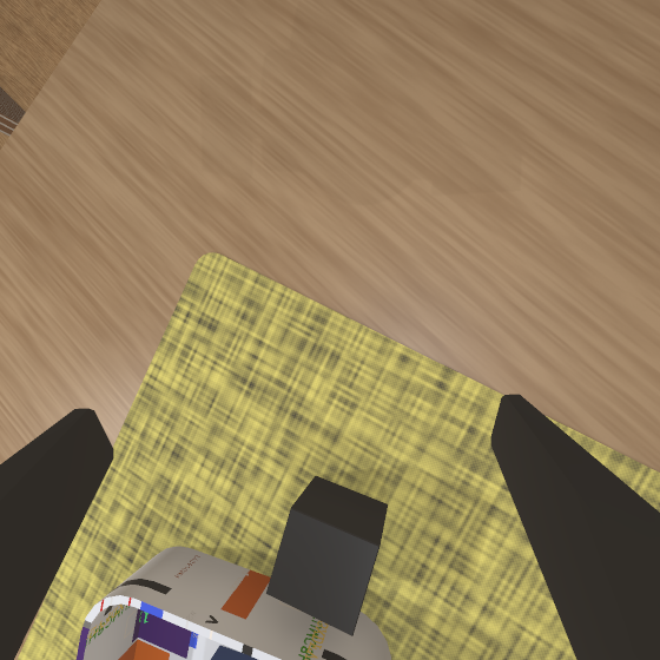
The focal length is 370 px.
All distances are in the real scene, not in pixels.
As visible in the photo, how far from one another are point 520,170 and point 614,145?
0.05 meters

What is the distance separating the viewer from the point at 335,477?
228 millimetres

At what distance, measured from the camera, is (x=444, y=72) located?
0.722 feet

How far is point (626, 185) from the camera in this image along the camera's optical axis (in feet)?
0.65

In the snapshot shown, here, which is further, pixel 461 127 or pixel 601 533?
pixel 461 127

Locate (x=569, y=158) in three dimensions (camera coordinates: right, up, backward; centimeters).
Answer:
(13.0, 9.3, -20.3)

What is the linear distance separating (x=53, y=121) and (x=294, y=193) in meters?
0.21

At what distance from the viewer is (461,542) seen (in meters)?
0.21

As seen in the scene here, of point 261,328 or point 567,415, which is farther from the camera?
point 261,328

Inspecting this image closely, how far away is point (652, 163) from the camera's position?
19.4 centimetres

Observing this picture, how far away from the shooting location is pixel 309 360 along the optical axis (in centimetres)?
23.4

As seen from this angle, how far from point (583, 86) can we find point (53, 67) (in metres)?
2.00

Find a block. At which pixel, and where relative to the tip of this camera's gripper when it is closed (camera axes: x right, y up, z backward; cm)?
[328, 553], offset (0.7, -8.5, -8.9)

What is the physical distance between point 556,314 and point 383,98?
0.16m

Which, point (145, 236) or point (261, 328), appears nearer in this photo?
point (261, 328)

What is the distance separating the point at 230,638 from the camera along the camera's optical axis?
18.7 cm

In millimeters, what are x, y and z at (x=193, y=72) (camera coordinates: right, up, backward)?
(-95, 179, -260)

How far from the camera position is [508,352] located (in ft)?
0.68
